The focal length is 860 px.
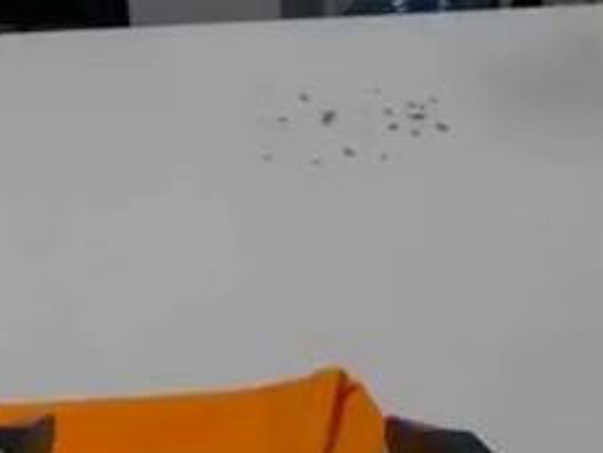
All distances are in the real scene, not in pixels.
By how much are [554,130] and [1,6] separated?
5.675 ft

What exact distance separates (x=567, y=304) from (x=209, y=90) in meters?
0.282

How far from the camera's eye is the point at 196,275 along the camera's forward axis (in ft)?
1.420

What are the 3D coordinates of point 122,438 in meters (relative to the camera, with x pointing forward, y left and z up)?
(0.347, 0.074, -0.087)

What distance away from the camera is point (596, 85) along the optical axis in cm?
58.3

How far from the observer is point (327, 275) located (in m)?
0.433

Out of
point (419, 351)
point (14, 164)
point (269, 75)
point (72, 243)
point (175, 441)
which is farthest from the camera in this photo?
point (269, 75)

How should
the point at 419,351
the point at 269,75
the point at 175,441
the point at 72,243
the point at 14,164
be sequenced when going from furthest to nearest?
the point at 269,75
the point at 14,164
the point at 72,243
the point at 419,351
the point at 175,441

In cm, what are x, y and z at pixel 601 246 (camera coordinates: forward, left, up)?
(45.1, -14.6, -1.0)

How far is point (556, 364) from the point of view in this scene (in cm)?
38.6

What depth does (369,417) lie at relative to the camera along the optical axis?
357mm

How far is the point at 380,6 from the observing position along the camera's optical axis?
1.780m

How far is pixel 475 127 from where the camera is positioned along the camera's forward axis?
544 millimetres

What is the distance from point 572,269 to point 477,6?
1.437 m

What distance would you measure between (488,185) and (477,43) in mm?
180

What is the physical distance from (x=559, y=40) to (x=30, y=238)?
1.304 ft

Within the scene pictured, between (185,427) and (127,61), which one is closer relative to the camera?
(185,427)

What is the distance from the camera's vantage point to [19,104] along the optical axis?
578 mm

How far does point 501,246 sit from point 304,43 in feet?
0.844

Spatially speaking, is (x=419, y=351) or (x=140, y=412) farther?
(x=419, y=351)

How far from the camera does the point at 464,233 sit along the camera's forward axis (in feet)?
1.513

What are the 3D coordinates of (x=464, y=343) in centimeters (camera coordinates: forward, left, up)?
(39.5, -7.0, -5.2)

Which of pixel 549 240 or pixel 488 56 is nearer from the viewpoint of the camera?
pixel 549 240
